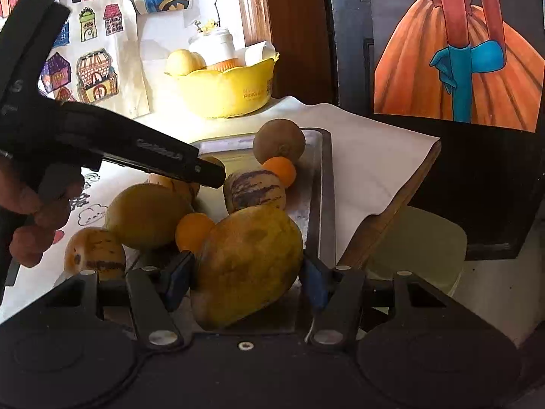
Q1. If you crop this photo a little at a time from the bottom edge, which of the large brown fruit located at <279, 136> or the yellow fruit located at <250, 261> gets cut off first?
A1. The yellow fruit.

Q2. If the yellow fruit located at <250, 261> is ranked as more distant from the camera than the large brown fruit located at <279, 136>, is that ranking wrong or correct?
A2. Wrong.

